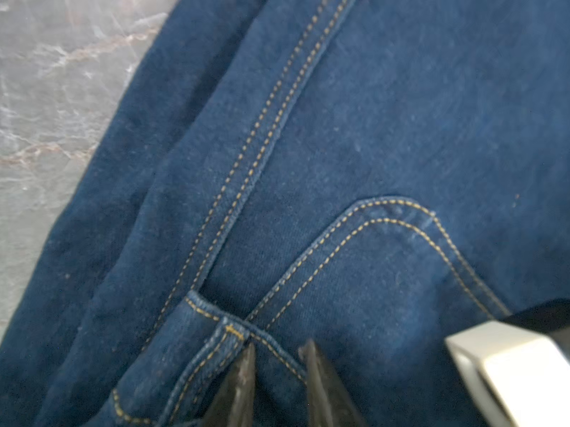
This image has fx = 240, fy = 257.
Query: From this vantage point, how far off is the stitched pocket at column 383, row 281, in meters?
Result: Somewhere near 0.094 m.
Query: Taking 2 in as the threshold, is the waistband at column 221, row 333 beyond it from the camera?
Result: yes
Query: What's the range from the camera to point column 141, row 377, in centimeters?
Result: Close to 8.0 cm.
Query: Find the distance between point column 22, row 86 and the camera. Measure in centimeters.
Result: Close to 9.0 cm.
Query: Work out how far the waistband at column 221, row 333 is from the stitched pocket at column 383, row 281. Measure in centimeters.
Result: Just about 6.4 cm.
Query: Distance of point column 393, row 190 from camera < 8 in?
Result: yes
